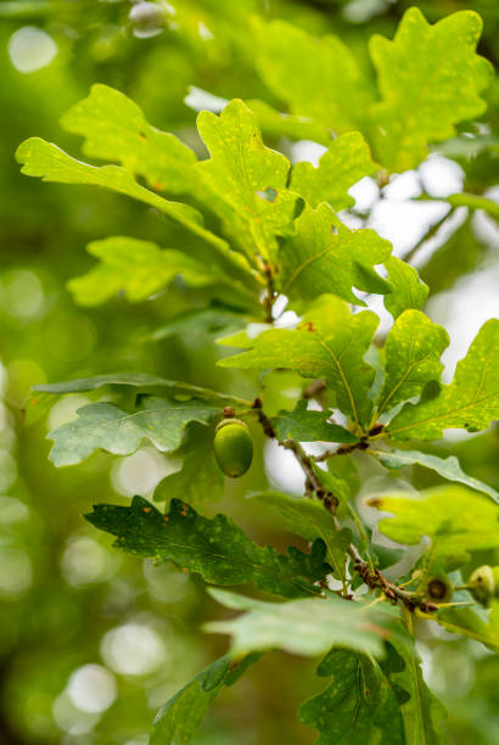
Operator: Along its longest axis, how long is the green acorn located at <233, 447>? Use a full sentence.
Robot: End to end, the green acorn located at <233, 447> spans about 2 cm.
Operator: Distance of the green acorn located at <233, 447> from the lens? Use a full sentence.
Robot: From the viewpoint of this photo, the green acorn located at <233, 447> is 37 cm away.
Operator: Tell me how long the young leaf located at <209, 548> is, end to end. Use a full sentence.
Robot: The actual length of the young leaf located at <209, 548> is close to 9 cm.
